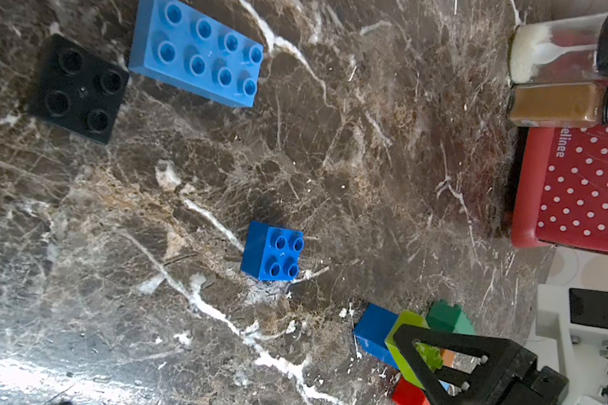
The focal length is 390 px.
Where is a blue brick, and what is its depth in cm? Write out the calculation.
Position in the image: (192, 53)
Endpoints: (135, 28), (259, 73)
Size in pixels = √((259 − 135)² + (73 − 28)²) = 132 px
Actual size ≈ 6.6 cm
Distance from the camera = focal length × actual size / size in pixels = 390 × 6.6 / 132 = 19.5 cm
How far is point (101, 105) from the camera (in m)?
0.162
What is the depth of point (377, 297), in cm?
36.6
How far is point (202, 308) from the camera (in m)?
0.237
